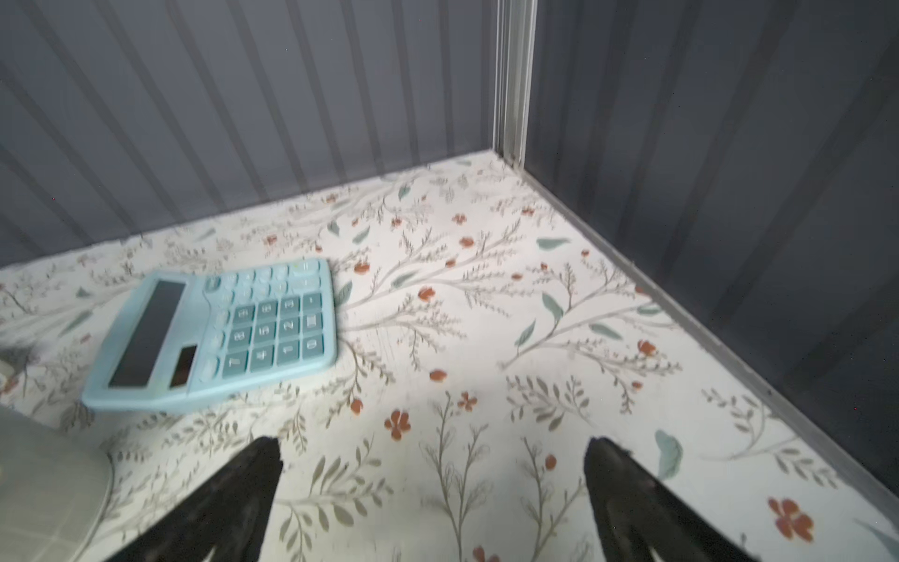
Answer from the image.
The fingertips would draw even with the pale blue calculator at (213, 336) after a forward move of 128 mm.
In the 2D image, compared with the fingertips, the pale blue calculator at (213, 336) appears higher.
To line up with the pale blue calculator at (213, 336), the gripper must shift left.
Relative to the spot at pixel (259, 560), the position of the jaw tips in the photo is higher.
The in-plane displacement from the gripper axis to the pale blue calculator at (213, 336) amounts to 159 mm left and 56 mm down.
